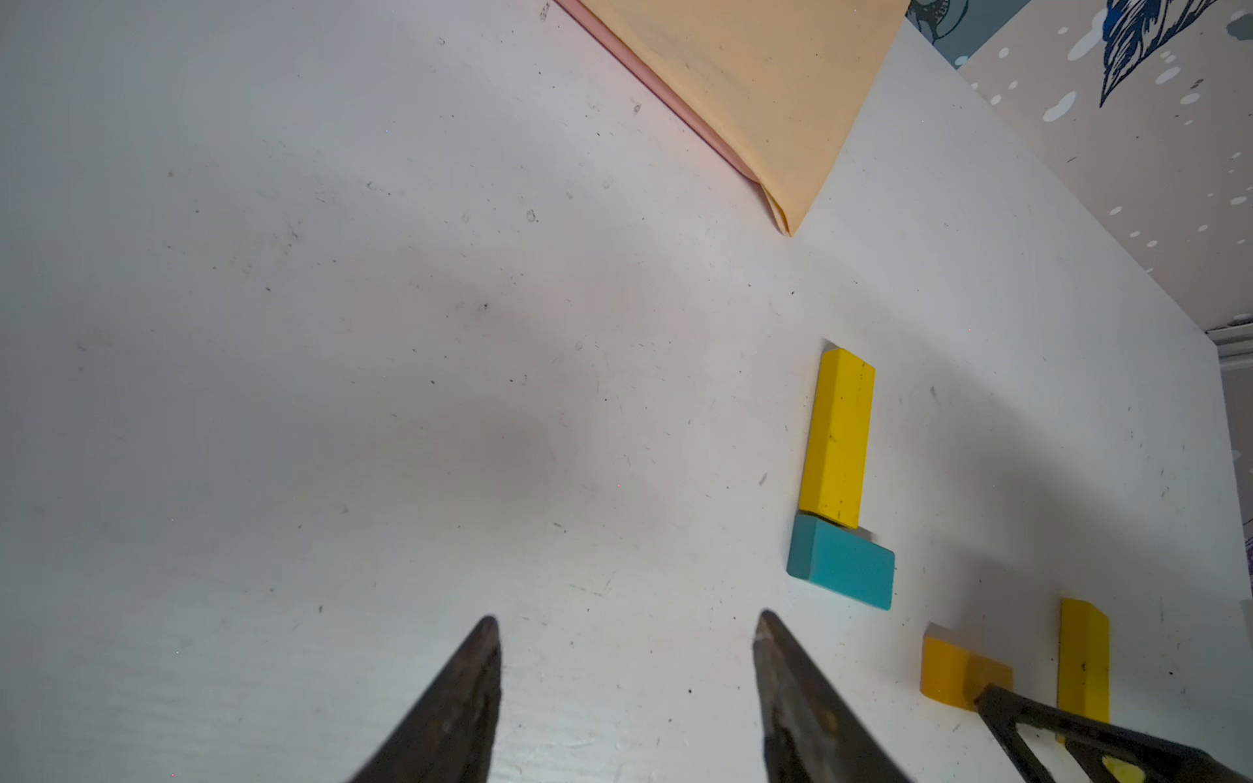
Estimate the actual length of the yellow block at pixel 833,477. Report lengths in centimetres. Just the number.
9.1

